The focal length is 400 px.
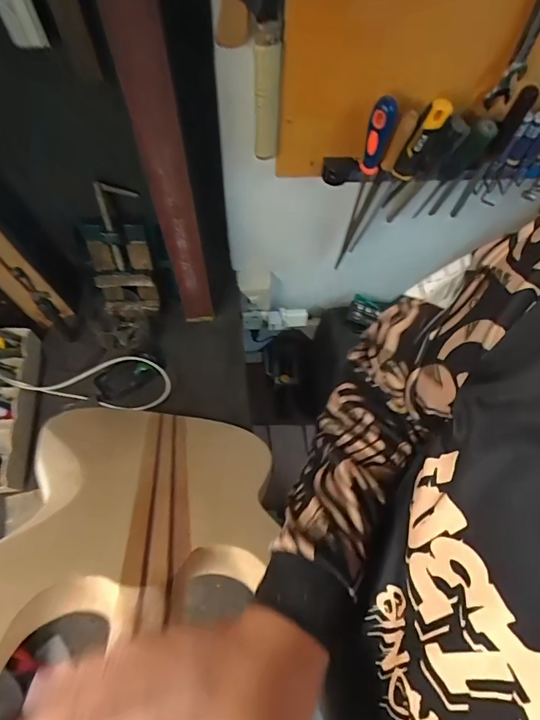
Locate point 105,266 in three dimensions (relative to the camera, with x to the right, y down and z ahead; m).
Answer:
(-0.294, -0.167, 0.724)

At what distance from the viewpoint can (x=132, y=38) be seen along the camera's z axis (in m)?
0.390

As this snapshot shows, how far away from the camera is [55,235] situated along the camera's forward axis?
0.705m

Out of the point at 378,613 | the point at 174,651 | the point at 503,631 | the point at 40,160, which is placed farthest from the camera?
the point at 40,160

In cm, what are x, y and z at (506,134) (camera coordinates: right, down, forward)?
(30.1, -28.7, 51.6)

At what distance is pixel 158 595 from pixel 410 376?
0.843 ft

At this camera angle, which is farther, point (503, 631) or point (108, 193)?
point (108, 193)

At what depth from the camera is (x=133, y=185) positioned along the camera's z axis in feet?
2.032

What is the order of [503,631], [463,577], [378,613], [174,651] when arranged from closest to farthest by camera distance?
1. [503,631]
2. [463,577]
3. [174,651]
4. [378,613]

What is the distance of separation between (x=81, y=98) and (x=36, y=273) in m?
0.297

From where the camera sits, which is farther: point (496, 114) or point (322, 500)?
point (496, 114)

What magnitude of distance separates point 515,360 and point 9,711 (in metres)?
0.755

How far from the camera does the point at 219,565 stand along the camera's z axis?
1.275 feet

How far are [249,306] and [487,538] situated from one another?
0.746 metres

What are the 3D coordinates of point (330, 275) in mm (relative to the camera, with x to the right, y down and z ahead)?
(127, -177, 845)

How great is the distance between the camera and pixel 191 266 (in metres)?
0.668

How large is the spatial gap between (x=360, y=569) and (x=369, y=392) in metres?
0.143

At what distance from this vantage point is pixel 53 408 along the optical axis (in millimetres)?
699

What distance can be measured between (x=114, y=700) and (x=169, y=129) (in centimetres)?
51.6

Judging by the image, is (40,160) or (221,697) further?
(40,160)

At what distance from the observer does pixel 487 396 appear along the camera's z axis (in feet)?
0.721

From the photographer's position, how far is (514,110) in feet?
1.633

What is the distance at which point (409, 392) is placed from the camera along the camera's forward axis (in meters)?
0.325
